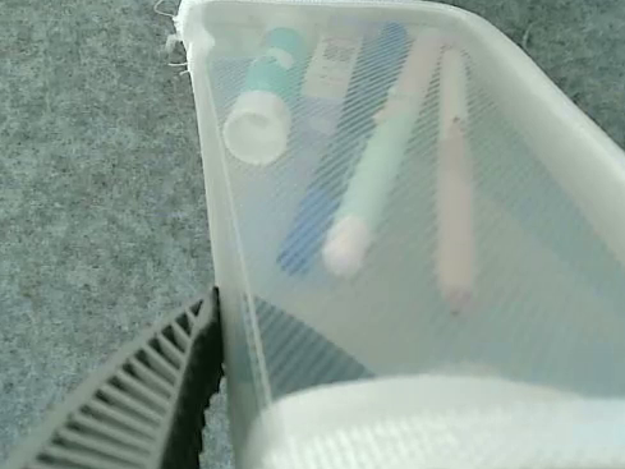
Camera distance of the spot at (184, 234)?
=> 239 millimeters
Camera distance of the spot at (54, 384)?
=> 231 millimeters
Camera distance of the spot at (197, 289)?
=> 237 millimeters
Camera distance of the spot at (1, 407)?
=> 228 millimeters
